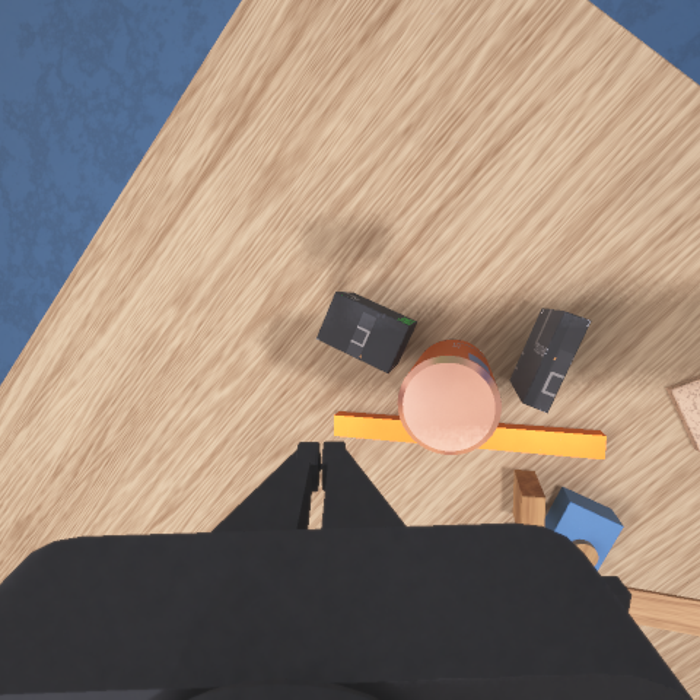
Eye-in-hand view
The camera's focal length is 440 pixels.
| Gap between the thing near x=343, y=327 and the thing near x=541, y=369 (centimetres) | 9.3 |
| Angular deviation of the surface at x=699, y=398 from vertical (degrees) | 90 |
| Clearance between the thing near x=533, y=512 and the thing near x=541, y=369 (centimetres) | 7.5 |
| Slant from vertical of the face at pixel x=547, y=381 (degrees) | 90 |
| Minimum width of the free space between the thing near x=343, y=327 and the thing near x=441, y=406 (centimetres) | 1.5 |
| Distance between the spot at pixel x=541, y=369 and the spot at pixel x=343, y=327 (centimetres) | 15.1 |
